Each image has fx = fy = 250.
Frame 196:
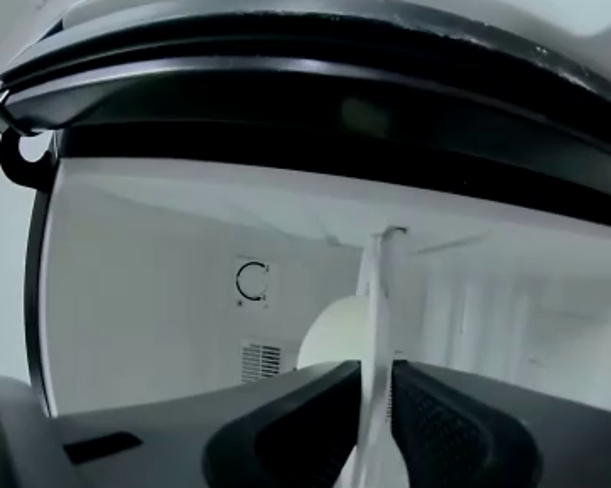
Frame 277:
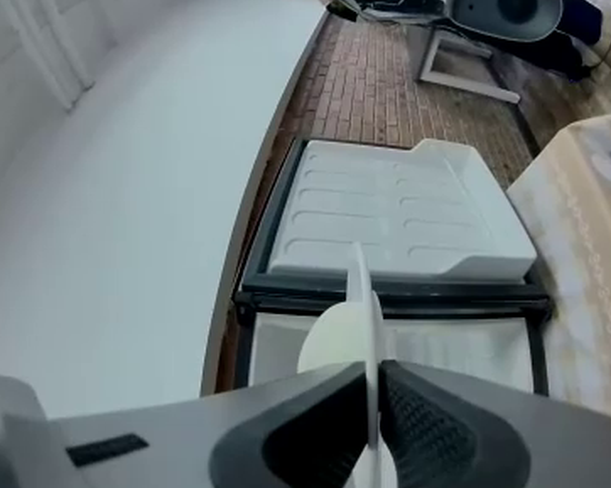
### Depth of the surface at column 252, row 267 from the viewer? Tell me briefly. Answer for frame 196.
310 mm or so.

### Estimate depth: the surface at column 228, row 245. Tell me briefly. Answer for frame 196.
Close to 315 mm.

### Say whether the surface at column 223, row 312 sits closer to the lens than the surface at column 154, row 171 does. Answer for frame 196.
nope

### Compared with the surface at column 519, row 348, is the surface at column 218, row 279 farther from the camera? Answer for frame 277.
yep

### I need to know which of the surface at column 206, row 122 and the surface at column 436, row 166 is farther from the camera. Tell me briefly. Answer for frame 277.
I'd go with the surface at column 206, row 122.

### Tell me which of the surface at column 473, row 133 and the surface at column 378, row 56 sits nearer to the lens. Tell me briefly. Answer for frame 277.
The surface at column 473, row 133 is the nearer one.

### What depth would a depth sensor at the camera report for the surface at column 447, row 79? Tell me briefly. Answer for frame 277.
It's roughly 1284 mm from the lens.

